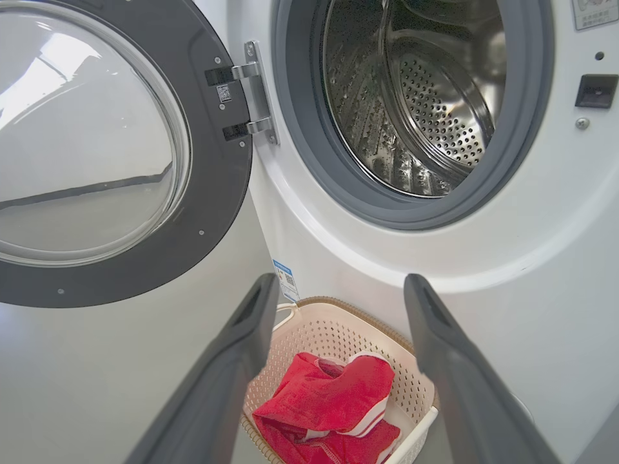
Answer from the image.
If I'm looking through this camera, how far away is the point at (470,290)? Answer: 31.8 cm
The point at (493,208) is how far from the point at (5,386)? Answer: 94.4 cm
Find the distance between the point at (95,346) and the camera. Answer: 71.6 cm
What's the depth to the point at (493,208)? Answer: 27.9 cm
When you look at this picture and think about how far things are from the camera, which would you say is nearer, the point at (491,264) or the point at (82,138)? Answer: the point at (491,264)
